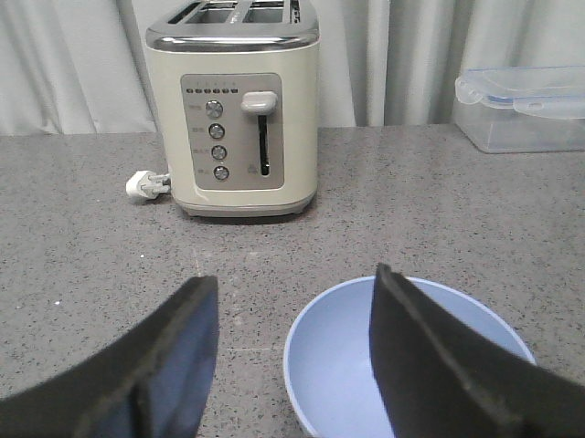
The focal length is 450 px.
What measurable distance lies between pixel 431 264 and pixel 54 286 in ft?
1.06

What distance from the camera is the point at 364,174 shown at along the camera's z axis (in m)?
0.54

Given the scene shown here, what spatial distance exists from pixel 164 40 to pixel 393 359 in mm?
331

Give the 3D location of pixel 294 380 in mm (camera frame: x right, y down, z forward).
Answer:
(1, 98, 243)

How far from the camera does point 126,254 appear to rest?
41.5cm

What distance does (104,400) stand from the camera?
0.06 metres

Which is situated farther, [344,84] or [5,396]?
[344,84]

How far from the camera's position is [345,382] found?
0.929 ft

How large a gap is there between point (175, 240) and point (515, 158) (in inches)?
16.64

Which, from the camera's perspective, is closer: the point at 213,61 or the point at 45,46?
the point at 213,61

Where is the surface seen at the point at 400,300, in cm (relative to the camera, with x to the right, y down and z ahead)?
(2.3, 2.2, 9.7)

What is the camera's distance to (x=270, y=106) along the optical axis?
35.5cm

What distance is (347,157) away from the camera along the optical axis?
577 mm

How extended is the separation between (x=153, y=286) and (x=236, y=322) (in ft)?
0.28

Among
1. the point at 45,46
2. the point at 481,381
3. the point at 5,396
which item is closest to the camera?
the point at 481,381

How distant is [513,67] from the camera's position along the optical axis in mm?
657

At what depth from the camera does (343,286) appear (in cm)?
28.9

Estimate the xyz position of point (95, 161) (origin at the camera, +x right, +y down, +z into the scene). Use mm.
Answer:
(-255, -47, 582)

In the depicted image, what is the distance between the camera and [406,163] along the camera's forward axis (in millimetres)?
558

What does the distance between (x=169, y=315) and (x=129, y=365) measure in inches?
0.71

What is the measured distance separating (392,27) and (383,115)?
4.77 inches

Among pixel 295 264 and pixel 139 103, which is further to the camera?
pixel 139 103

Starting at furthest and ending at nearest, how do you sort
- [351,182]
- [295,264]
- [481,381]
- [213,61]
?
[351,182] → [295,264] → [213,61] → [481,381]
